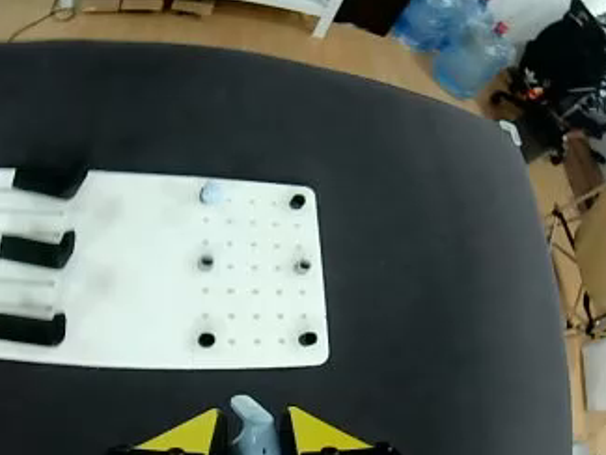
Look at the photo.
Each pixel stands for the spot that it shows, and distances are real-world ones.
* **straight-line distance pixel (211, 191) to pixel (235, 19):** 1.55 meters.
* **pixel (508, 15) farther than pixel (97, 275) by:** 1.61 meters.
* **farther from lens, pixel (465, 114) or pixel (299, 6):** Pixel (299, 6).
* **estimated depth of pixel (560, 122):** 1.62 meters.
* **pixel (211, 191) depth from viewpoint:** 0.31 meters.
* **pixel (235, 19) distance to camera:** 1.55 meters.
